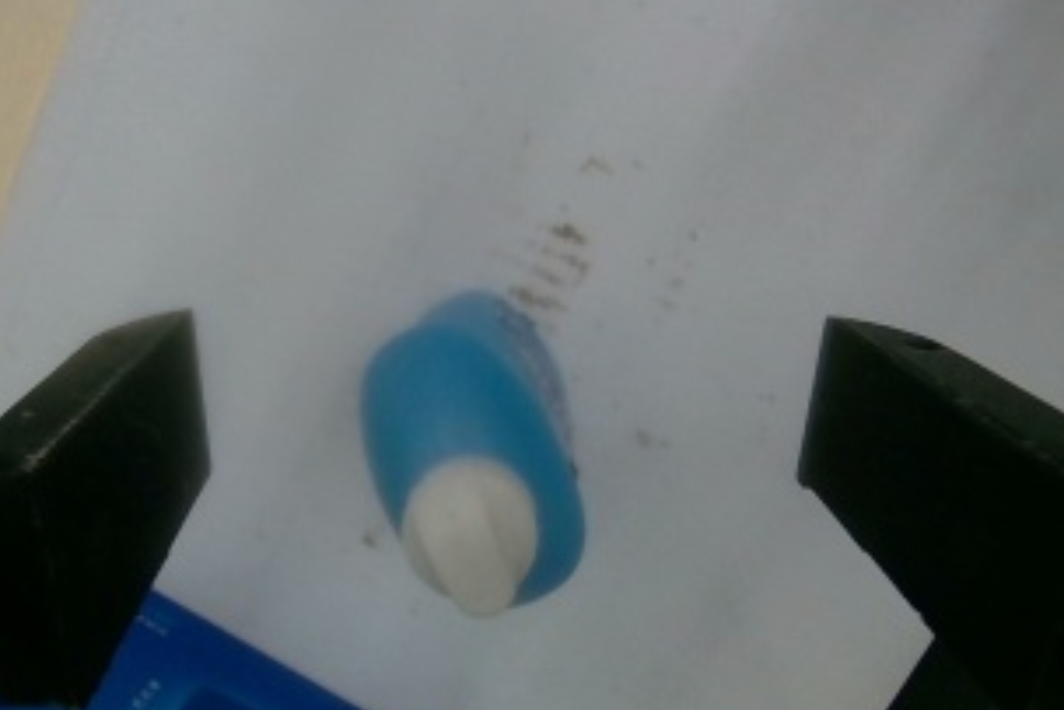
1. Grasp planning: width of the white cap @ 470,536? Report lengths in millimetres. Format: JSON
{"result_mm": 32}
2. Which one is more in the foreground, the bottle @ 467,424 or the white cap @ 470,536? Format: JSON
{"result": "white cap"}
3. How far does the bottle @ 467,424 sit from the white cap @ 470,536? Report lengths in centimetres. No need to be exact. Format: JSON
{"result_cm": 4}
